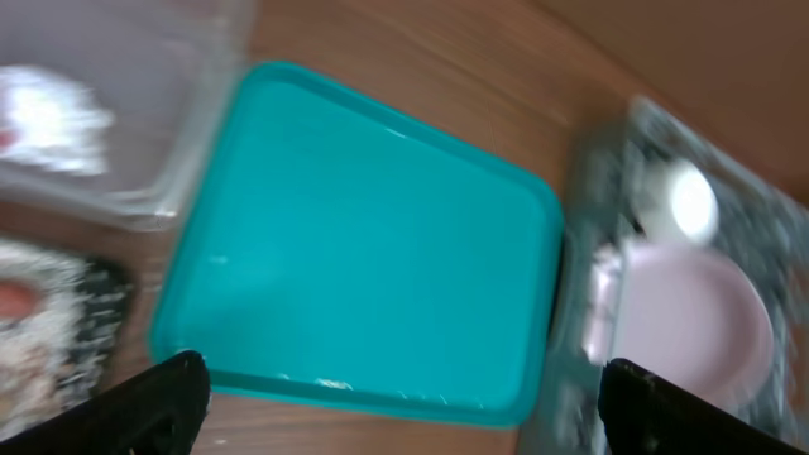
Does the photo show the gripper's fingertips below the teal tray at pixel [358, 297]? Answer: Yes.
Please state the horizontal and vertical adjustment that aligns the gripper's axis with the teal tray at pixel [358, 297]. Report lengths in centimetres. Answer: The alignment correction needed for the teal tray at pixel [358, 297] in the gripper's own frame is 4.8 centimetres left and 17.3 centimetres down.
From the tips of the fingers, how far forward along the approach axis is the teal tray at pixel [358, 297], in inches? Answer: Measured along the approach axis, the fingertips are short of the teal tray at pixel [358, 297] by 10.7 inches.
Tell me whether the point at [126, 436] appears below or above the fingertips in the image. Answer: The point at [126, 436] appears below the fingertips in the image.
